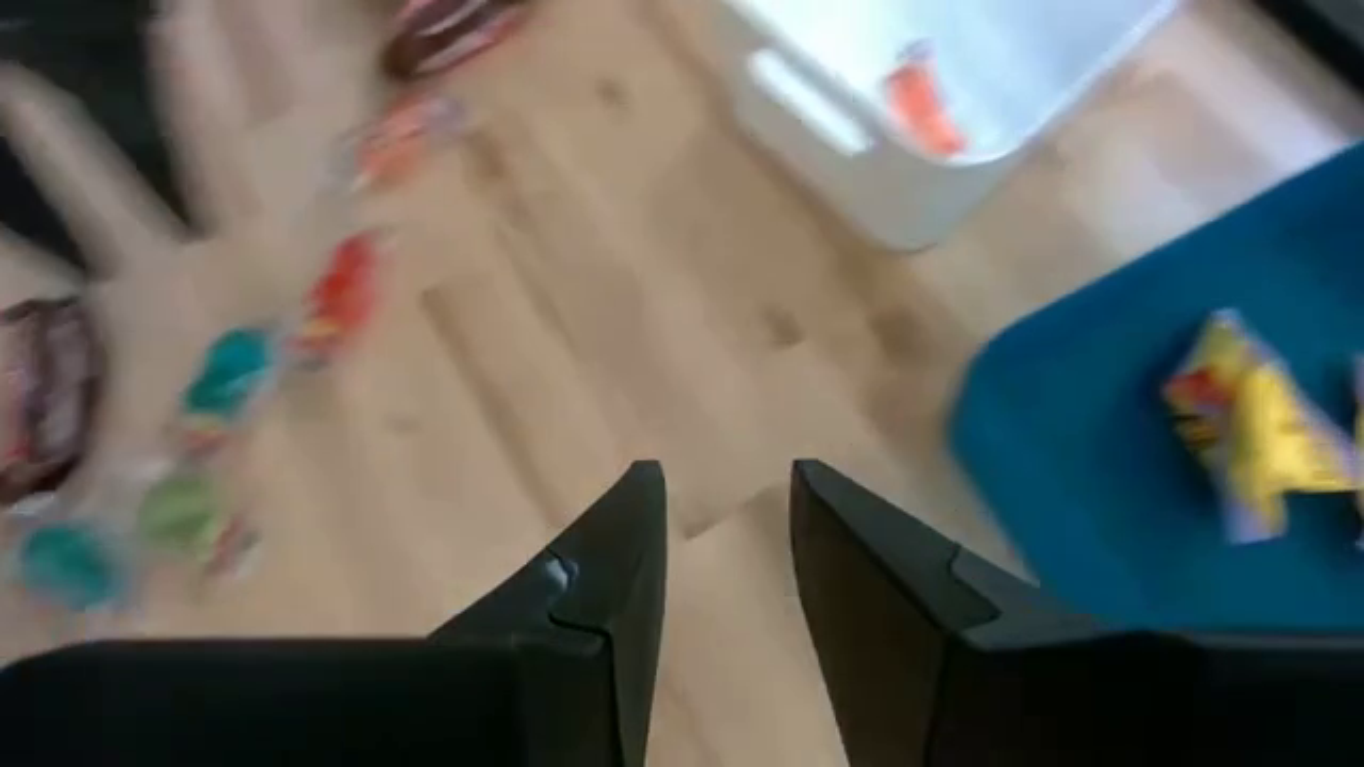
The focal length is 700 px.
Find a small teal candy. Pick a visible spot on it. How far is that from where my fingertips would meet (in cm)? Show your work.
Where the fingertips would meet: pixel (748, 498), depth ≈ 10.9 cm
Small teal candy: pixel (69, 563), depth ≈ 27.4 cm
Ahead = object depth - fingertip depth = 27.4 - 10.9 = 16.5 cm
Right of the fingertips ≈ -25.4 cm
Down from the fingertips ≈ 5.5 cm
Total distance = √(ahead² + right² + down²) = √(16.5² + (-25.4)² + 5.5²) = 30.8 cm
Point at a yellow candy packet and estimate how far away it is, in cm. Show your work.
Position in the image: (1271, 448)
Edge pixels: (1202, 333), (1291, 490)
Size in the image = √((1291 - 1202)² + (490 - 333)²) = 180 px
Real size ≈ 6.2 cm
Depth = focal length × real size / size in the image = 700 × 6.2 / 180 = 24.1 cm
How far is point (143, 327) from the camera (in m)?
0.313
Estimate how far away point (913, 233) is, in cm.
28.2
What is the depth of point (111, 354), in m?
0.310
